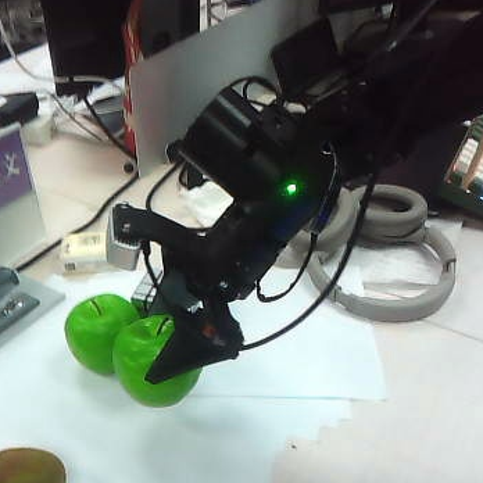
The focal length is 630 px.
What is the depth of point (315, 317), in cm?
71.0
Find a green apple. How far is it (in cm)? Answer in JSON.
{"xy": [102, 315], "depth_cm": 62.9}
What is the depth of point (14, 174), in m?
0.766
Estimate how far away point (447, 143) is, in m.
0.835
